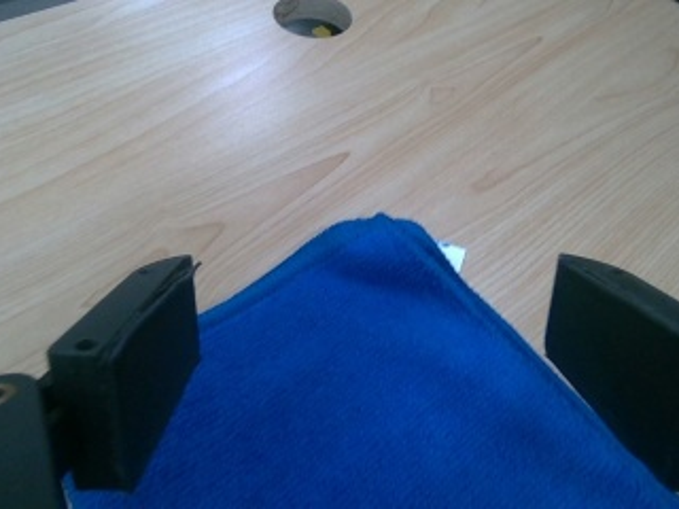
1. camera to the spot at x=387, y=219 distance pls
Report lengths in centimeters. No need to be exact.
Estimated at 19 cm.
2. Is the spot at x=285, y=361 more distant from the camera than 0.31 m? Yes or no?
no
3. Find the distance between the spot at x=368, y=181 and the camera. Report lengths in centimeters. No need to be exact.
It's 22 cm away.
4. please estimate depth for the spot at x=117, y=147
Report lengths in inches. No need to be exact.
8 in.
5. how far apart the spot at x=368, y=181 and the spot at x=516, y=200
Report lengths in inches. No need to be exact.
Around 3 in, point to point.
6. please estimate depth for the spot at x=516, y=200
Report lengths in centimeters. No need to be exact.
22 cm from the camera.
